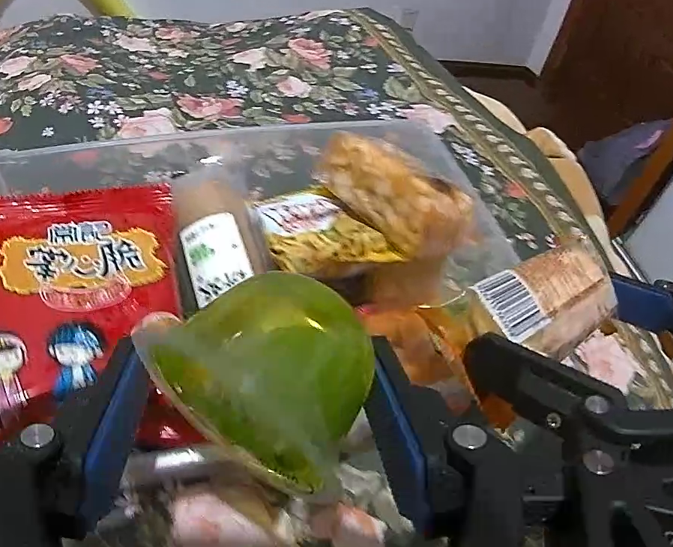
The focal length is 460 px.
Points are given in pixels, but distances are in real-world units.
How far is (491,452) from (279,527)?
14.7 cm

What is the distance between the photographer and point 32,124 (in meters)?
0.287

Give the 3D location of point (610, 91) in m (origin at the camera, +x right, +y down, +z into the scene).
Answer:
(1.262, -0.751, 1.679)

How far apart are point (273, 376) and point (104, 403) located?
0.036m

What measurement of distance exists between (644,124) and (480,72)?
821mm

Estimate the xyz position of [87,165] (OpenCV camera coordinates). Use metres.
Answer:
(-0.123, -0.053, 0.200)

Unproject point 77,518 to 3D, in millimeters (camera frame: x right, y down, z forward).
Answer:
(-40, 41, 59)

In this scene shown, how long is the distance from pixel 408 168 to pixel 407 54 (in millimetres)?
364

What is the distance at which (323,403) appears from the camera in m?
0.098

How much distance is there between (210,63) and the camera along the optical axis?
0.460 m

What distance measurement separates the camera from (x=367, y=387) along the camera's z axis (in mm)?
105

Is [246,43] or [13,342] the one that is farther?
[246,43]

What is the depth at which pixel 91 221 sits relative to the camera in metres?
0.165

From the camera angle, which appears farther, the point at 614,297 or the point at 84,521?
the point at 614,297

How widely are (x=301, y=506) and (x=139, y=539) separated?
0.076 meters

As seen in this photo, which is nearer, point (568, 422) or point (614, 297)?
point (568, 422)

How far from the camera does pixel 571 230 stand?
35.0 centimetres

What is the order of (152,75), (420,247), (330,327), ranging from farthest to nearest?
(152,75)
(420,247)
(330,327)

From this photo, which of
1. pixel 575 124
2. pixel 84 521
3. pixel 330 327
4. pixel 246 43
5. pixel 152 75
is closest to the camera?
pixel 84 521

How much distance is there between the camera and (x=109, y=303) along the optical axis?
0.144 metres

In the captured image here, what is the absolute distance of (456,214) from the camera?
0.689ft

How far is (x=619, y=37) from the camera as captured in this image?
1534 millimetres

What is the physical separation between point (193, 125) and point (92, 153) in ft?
0.501
